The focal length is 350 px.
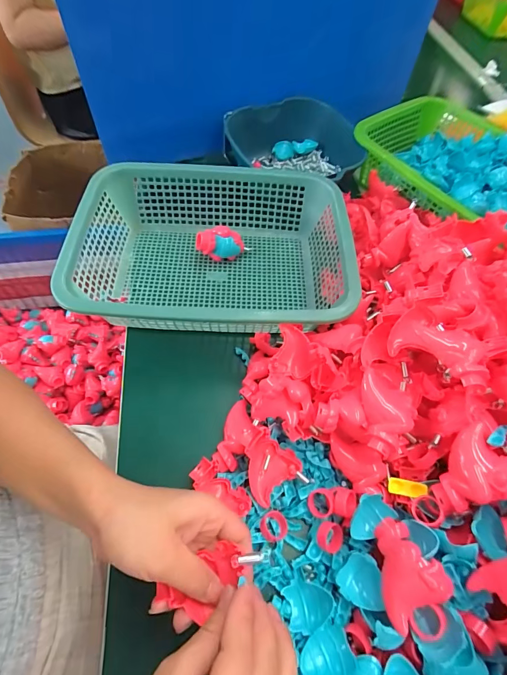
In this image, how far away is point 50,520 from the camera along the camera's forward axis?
34.4cm

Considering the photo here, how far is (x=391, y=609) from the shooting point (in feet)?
0.934

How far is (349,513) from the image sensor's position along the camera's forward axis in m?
0.338

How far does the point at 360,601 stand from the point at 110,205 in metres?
0.543

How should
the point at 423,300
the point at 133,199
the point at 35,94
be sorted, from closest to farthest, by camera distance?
the point at 423,300 → the point at 133,199 → the point at 35,94

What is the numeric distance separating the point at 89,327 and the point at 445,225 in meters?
0.886

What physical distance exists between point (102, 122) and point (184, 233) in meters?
0.402

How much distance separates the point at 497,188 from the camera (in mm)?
587

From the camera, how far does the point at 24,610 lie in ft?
0.930

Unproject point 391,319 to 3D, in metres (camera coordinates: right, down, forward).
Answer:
(0.144, -0.019, 0.371)

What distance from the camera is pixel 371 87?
2.548 ft

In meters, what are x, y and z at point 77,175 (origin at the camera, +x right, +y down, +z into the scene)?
(-0.580, -0.534, 1.170)

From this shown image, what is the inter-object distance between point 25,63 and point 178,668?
1346 mm

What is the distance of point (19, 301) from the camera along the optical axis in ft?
3.617

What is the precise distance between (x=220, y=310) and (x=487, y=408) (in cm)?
27.5

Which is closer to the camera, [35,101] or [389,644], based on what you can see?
[389,644]

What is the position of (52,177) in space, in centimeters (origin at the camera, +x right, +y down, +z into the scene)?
(-66.3, -52.9, 116.9)

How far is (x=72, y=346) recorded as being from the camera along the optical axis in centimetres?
93.0

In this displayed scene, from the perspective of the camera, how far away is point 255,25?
1.717ft

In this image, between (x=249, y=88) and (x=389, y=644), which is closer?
(x=389, y=644)

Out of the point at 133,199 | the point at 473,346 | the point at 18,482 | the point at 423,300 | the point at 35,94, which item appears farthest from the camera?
the point at 35,94

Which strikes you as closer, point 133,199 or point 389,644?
point 389,644

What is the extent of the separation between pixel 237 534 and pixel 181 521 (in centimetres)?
4.5
